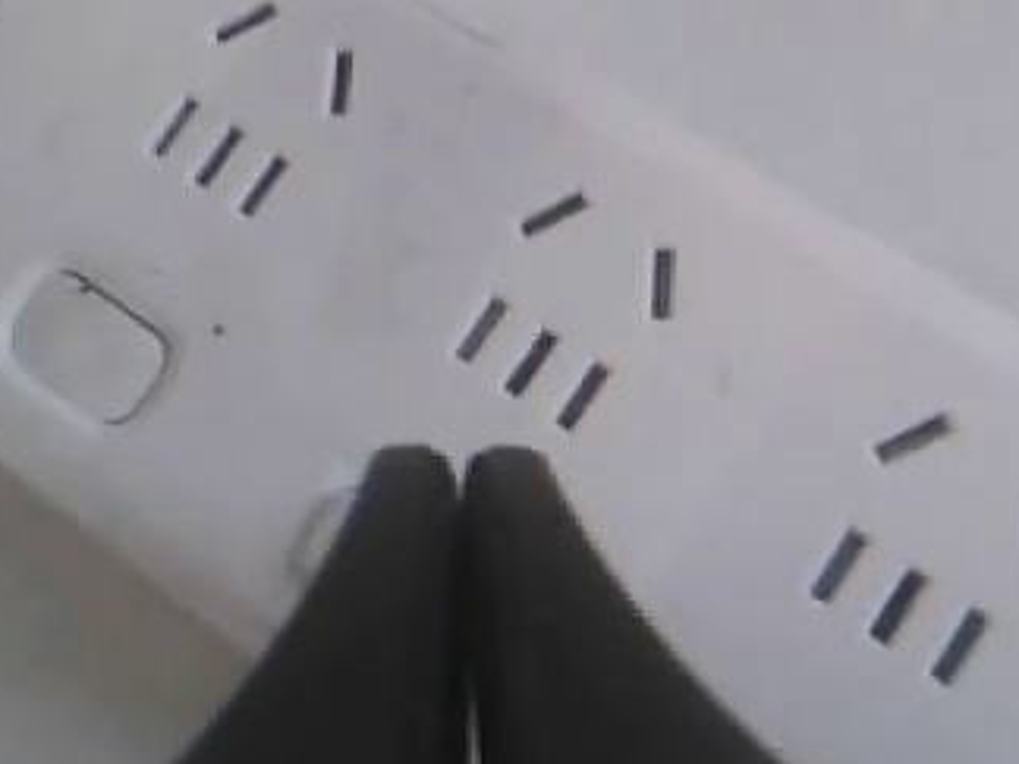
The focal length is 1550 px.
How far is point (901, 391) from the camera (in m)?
0.147
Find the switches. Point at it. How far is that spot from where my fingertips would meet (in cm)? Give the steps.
Where the fingertips would meet: pixel (421, 640), depth ≈ 12.0 cm
Switches: pixel (89, 347), depth ≈ 16.5 cm
Forward = object depth - fingertip depth = 16.5 - 12.0 = 4.5 cm
Right of the fingertips ≈ -3.5 cm
Down from the fingertips ≈ -1.9 cm
Total distance = √(forward² + right² + down²) = √(4.5² + (-3.5)² + (-1.9)²) = 6.0 cm
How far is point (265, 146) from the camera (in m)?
0.168
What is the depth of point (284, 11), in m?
0.172
